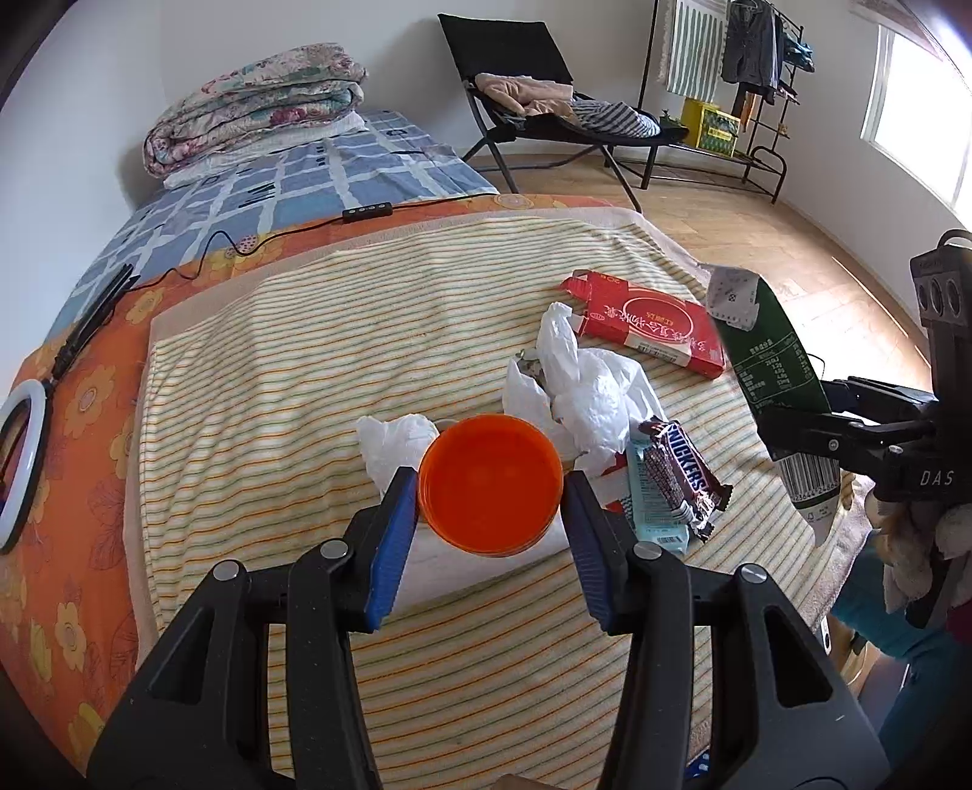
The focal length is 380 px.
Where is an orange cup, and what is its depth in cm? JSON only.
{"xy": [491, 478], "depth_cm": 11.4}
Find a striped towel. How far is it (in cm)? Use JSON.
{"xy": [484, 684], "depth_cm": 14.3}
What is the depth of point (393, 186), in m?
0.577
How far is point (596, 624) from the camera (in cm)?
16.5
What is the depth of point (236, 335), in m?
0.270
